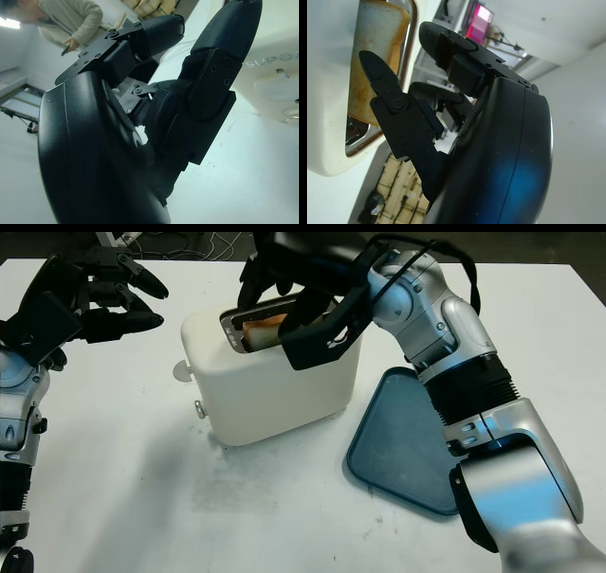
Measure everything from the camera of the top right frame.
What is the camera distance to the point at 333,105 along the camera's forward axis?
97mm

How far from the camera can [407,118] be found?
75 mm

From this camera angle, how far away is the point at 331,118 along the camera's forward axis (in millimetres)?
100

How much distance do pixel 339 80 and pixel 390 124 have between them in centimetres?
5.5

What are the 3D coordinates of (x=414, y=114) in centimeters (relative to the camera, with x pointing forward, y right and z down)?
(7.6, -2.1, 0.2)

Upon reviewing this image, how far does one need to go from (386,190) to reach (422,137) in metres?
3.747

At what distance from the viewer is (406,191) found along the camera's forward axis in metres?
3.163

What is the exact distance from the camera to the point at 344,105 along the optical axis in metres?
0.106

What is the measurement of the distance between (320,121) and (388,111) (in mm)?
59

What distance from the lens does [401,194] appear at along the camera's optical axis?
122.64 inches

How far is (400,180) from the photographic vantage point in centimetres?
319.0

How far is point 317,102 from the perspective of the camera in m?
0.088

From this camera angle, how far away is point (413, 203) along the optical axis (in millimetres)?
3140

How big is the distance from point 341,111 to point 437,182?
9.3 cm

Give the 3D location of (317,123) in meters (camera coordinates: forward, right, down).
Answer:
(0.095, -0.092, 0.009)

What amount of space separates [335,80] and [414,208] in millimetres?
3825

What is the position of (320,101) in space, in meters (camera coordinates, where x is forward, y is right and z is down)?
(0.088, -0.084, -0.006)
